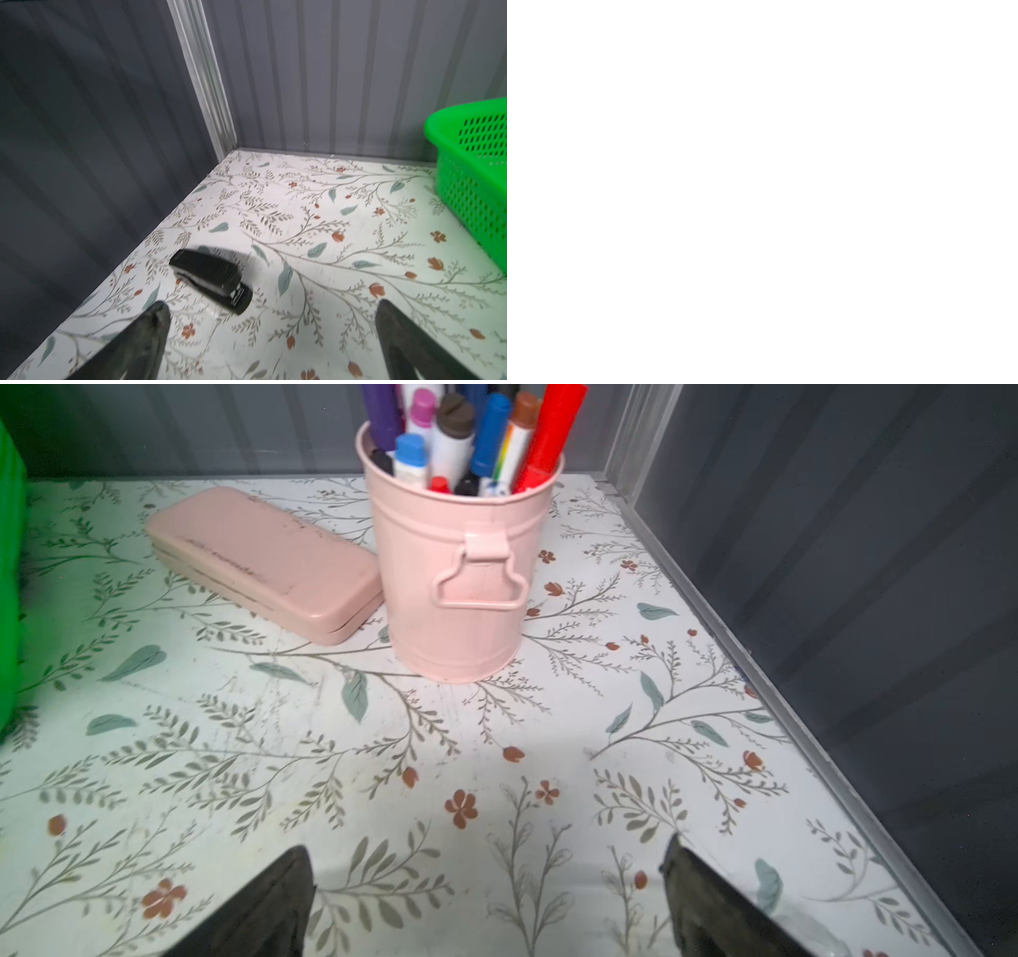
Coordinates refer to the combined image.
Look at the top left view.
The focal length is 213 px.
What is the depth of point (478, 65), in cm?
29.2
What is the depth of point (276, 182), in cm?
39.1
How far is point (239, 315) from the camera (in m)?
0.227
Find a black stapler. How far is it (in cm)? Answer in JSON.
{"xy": [211, 284], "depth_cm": 21.0}
